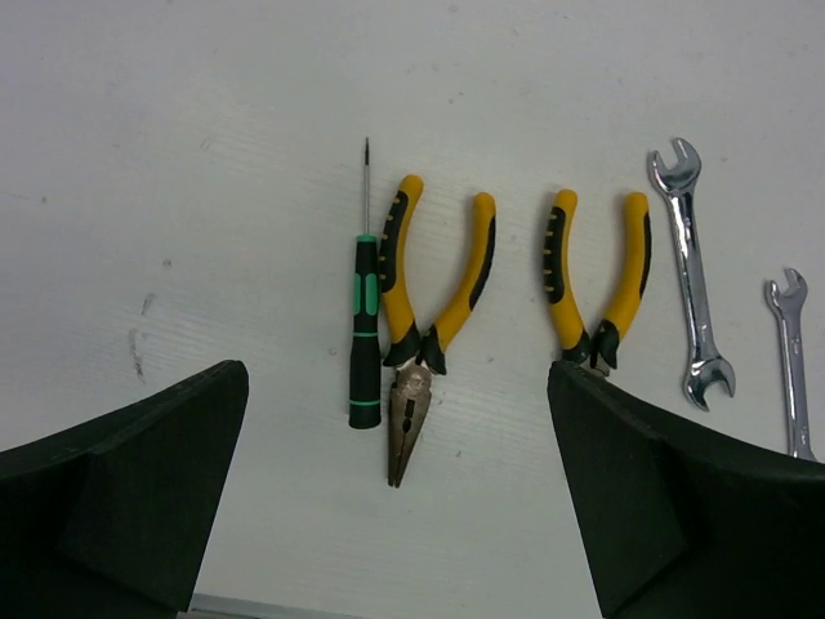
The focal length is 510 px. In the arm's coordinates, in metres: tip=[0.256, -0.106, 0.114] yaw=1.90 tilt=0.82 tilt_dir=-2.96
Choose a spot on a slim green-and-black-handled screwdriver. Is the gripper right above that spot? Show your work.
Slim green-and-black-handled screwdriver: pixel (365, 357)
Where the gripper would land: (372, 334)
Error right in the picture ~ -0.004 m
Error up in the picture ~ -0.011 m
Picture right, in the arm's axes = (cos(yaw), sin(yaw)) = (cos(1.90), sin(1.90)) = (-0.323, 0.946)
Picture up, in the arm's axes = (-sin(yaw), cos(yaw)) = (-0.946, -0.323)
Move = error right * picture right + error up * picture up = -0.004 * (-0.323, 0.946) + (-0.011) * (-0.946, -0.323) = (0.012, 0.000) m
Target = tip + move = (0.256, -0.106) + (0.012, 0.000) = (0.268, -0.106) m
Distance to move = sqrt(0.012**2 + 0.000**2) = 0.012 m
Lined up (within 0.02 m)? 0.012 < 0.02, so yes
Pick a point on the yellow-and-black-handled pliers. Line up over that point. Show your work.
Yellow-and-black-handled pliers: pixel (417, 355)
Where the gripper would land: (372, 334)
Error right in the picture ~ 0.023 m
Error up in the picture ~ -0.011 m
Picture right, in the arm's axes = (cos(yaw), sin(yaw)) = (cos(1.90), sin(1.90)) = (-0.323, 0.946)
Picture up, in the arm's axes = (-sin(yaw), cos(yaw)) = (-0.946, -0.323)
Move = error right * picture right + error up * picture up = 0.023 * (-0.323, 0.946) + (-0.011) * (-0.946, -0.323) = (0.003, 0.025) m
Target = tip + move = (0.256, -0.106) + (0.003, 0.025) = (0.259, -0.081) m
Distance to move = sqrt(0.003**2 + 0.025**2) = 0.025 m
Already lined up (within 0.02 m)? 0.025 >= 0.02, so no
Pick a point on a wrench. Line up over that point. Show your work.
Wrench: pixel (674, 181)
Where the gripper would land: (372, 334)
Error right in the picture ~ 0.167 m
Error up in the picture ~ 0.080 m
Picture right, in the arm's axes = (cos(yaw), sin(yaw)) = (cos(1.90), sin(1.90)) = (-0.323, 0.946)
Picture up, in the arm's axes = (-sin(yaw), cos(yaw)) = (-0.946, -0.323)
Move = error right * picture right + error up * picture up = 0.167 * (-0.323, 0.946) + 0.080 * (-0.946, -0.323) = (-0.130, 0.132) m
Target = tip + move = (0.256, -0.106) + (-0.130, 0.132) = (0.126, 0.026) m
Distance to move = sqrt((-0.130)**2 + 0.132**2) = 0.185 m
Already lined up (within 0.02 m)? 0.185 >= 0.02, so no
